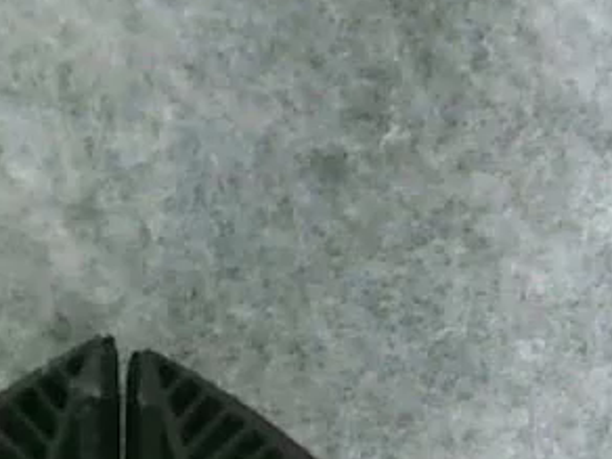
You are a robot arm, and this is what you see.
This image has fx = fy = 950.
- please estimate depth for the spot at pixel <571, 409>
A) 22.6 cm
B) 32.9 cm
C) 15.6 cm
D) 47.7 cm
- C) 15.6 cm
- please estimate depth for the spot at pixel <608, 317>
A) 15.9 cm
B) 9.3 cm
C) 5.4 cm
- A) 15.9 cm
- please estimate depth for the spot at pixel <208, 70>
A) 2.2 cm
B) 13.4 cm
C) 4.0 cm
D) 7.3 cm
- B) 13.4 cm
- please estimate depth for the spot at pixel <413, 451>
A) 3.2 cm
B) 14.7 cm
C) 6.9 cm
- B) 14.7 cm
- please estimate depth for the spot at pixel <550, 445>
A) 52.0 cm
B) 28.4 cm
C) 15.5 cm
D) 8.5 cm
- C) 15.5 cm
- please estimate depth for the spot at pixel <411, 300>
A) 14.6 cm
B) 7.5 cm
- A) 14.6 cm
